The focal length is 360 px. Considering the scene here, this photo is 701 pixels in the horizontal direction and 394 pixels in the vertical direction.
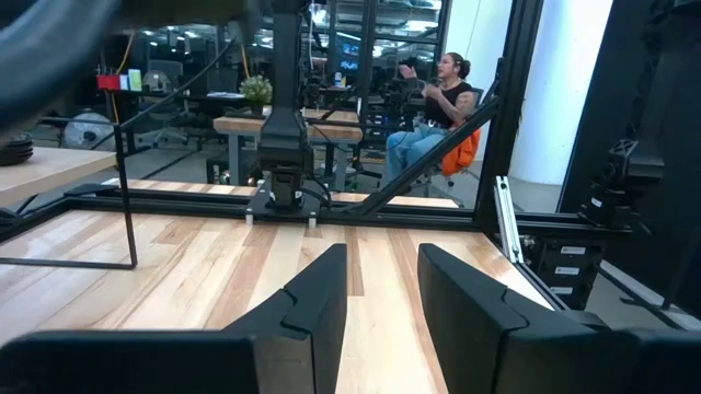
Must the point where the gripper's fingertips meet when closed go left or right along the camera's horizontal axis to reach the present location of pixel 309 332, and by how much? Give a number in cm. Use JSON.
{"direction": "left", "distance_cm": 1.7}

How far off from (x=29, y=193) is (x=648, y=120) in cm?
83.4

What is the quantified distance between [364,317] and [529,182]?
11.691 ft

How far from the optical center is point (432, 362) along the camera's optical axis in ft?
1.095

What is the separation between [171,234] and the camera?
1.803 feet

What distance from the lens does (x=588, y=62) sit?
2.919 meters

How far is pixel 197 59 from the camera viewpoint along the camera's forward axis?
12.911 ft

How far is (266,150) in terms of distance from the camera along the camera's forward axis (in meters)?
0.574

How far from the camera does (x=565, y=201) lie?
2570 millimetres

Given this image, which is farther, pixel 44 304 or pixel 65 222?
pixel 65 222

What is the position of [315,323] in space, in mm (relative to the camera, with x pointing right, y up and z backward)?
(-6, -21, -61)

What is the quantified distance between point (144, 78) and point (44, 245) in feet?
13.343

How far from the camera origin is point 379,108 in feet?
8.760

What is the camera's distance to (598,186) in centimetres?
66.7

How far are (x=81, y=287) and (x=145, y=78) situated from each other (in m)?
4.188

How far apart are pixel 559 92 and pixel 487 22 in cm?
96.9

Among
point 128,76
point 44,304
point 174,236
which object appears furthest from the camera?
point 128,76

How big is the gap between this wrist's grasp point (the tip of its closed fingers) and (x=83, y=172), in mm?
371

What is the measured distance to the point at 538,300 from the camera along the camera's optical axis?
445mm

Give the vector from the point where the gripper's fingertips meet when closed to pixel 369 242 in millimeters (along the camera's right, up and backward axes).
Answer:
(17, -49, -472)

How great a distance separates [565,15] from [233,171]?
307.5cm

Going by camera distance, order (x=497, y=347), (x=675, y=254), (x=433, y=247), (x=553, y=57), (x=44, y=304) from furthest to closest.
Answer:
1. (x=553, y=57)
2. (x=675, y=254)
3. (x=44, y=304)
4. (x=433, y=247)
5. (x=497, y=347)

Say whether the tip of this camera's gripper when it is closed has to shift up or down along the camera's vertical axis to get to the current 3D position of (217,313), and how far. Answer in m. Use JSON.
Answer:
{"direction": "down", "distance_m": 0.103}

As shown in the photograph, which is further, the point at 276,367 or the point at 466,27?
the point at 466,27

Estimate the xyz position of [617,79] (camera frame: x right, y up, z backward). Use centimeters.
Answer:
(159.5, 73.2, -212.1)

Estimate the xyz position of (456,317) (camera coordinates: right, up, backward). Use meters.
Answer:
(0.023, -0.026, -0.077)

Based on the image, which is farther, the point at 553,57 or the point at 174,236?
the point at 553,57
